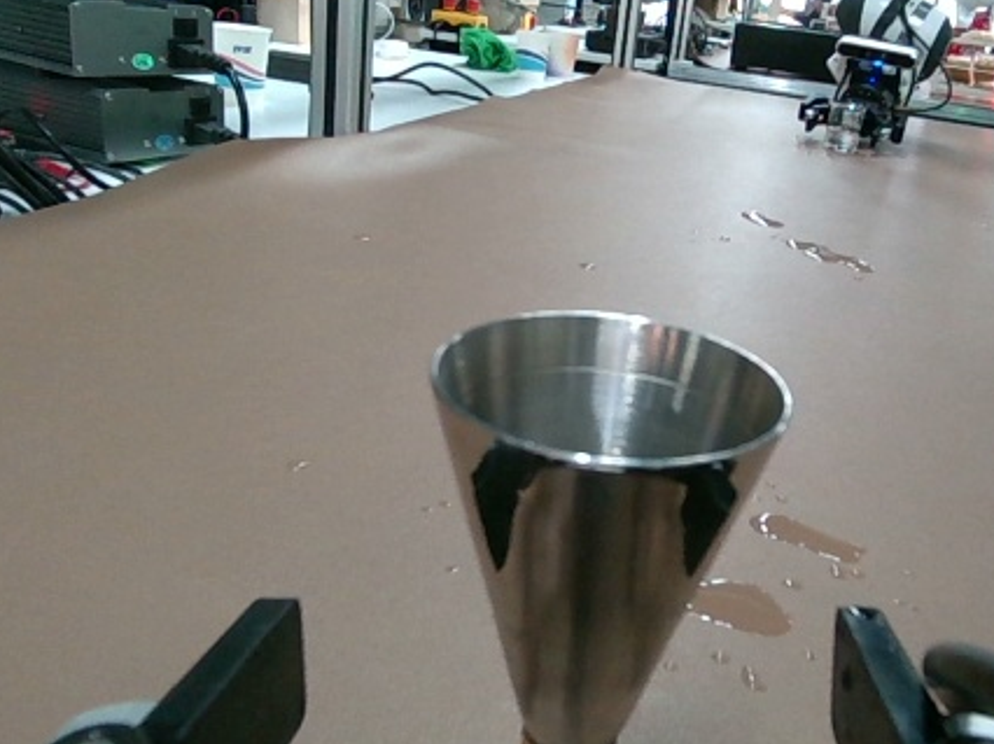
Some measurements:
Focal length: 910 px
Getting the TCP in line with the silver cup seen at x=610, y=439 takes 0.8 cm right and 4.5 cm up.
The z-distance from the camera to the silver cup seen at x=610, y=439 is 13.8 cm.
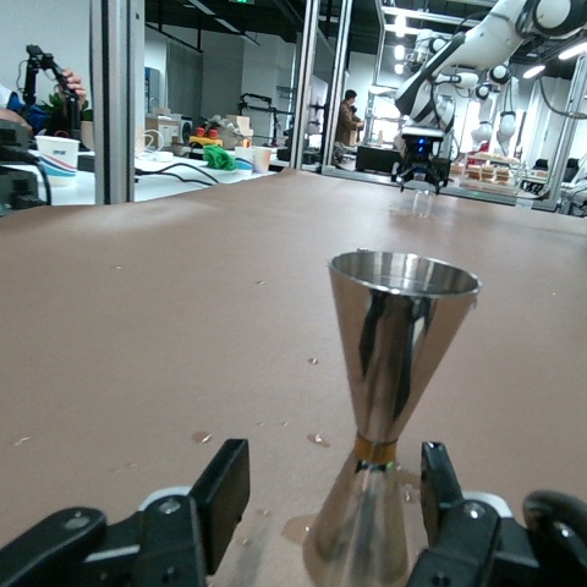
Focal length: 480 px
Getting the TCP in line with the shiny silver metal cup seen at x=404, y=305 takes 2.2 cm right and 6.3 cm up.
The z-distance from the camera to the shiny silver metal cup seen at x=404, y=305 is 13.3 cm.
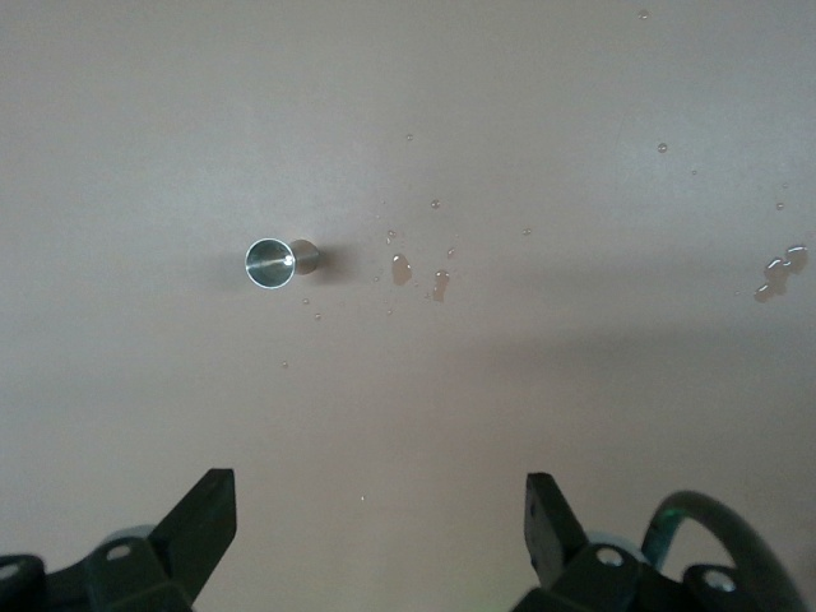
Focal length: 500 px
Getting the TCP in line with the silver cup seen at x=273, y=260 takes 12.6 cm left and 8.4 cm up.
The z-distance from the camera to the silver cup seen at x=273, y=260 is 48.6 cm.
